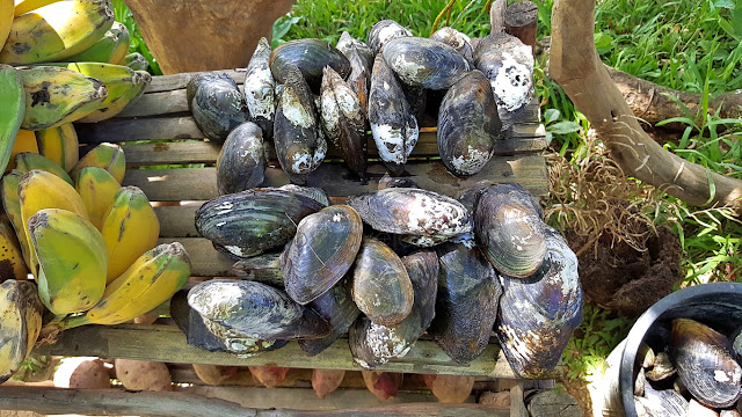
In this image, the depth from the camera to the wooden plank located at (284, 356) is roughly 30.1 inches.
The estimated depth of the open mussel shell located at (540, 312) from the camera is 27.2 inches.
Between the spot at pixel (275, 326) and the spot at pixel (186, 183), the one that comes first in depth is the spot at pixel (275, 326).
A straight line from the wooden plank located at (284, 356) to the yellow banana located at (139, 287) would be 6.3 inches long.
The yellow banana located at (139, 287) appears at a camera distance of 27.8 inches.
